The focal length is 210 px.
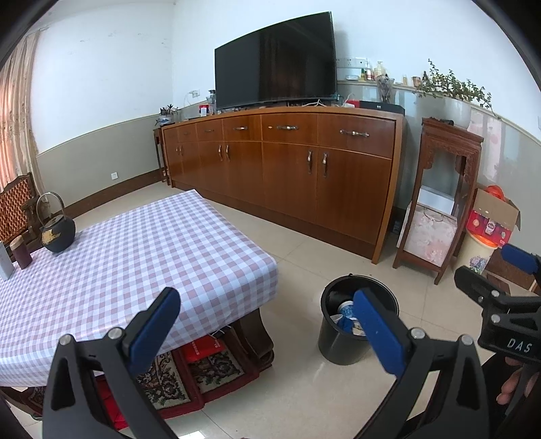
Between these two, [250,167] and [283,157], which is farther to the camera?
[250,167]

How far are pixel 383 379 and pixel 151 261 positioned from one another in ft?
2.547

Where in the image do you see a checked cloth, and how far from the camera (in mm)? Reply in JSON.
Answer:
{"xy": [135, 257], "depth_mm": 392}

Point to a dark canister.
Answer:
[20, 252]

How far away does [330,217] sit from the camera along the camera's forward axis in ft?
3.566

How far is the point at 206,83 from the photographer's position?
1816 millimetres

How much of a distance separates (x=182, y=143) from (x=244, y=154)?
909mm

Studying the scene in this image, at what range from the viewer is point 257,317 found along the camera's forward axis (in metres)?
0.488

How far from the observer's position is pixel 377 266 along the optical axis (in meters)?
0.971

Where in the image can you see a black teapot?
(57,233)

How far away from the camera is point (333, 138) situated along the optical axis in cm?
88.4

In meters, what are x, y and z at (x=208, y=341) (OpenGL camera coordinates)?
(-0.171, -0.342, -0.550)

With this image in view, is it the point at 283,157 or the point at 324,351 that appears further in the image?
the point at 283,157

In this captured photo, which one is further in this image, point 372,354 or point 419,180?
point 419,180

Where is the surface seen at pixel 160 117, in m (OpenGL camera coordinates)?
(-1.340, 1.452, -2.136)

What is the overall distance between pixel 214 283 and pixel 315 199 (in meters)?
0.897

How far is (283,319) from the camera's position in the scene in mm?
753

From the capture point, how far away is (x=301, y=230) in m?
1.280

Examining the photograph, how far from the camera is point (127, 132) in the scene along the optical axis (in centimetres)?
202.4

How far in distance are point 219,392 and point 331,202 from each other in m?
0.982
